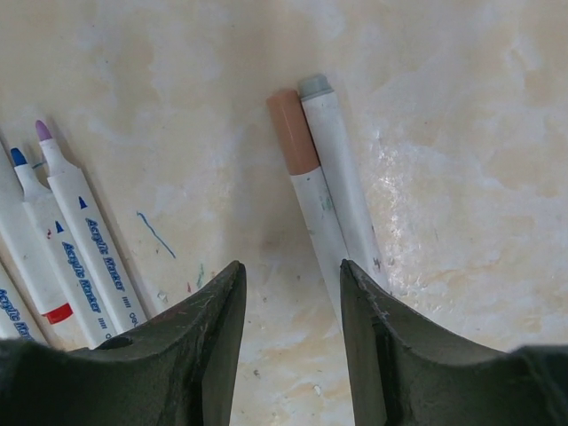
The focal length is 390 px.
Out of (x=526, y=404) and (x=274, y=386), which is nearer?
(x=526, y=404)

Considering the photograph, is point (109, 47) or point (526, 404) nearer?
point (526, 404)

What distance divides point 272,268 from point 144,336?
0.297ft

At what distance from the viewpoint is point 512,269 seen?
0.529 ft

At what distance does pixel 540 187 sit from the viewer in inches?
5.97

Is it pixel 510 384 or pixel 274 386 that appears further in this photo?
pixel 274 386

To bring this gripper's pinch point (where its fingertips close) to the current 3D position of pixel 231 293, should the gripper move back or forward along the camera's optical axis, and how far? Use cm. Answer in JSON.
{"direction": "back", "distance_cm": 3.9}

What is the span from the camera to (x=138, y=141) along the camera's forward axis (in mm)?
154

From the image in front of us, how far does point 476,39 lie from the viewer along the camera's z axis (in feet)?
0.46

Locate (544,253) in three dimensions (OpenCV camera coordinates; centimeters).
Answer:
(11.3, 1.7, 15.9)

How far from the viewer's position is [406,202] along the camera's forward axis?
15.6 cm

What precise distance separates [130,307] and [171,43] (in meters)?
0.11

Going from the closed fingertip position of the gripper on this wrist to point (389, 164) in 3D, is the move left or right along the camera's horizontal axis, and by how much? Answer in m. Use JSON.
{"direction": "right", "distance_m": 0.038}

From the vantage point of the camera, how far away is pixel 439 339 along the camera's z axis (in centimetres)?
7.5

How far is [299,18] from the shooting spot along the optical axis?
0.14 metres

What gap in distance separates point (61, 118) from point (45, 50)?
2.5cm

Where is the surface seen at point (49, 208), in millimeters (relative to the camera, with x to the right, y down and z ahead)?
(-92, -2, 154)

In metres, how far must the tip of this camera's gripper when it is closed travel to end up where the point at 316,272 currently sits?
0.02

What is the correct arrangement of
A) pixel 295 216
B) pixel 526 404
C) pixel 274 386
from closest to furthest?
pixel 526 404 → pixel 295 216 → pixel 274 386

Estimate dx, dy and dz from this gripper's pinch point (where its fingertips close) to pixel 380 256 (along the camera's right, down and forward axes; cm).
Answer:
(3.7, -0.3, 1.0)

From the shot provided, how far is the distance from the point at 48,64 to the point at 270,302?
12.8 centimetres

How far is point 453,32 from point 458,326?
12.3 centimetres

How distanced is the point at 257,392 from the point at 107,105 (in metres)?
0.14

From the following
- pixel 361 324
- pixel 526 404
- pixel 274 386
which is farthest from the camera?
pixel 274 386

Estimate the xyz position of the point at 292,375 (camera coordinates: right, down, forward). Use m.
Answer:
(0.004, 0.076, 0.179)

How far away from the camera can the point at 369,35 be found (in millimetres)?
140

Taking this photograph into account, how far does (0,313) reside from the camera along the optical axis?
169 mm
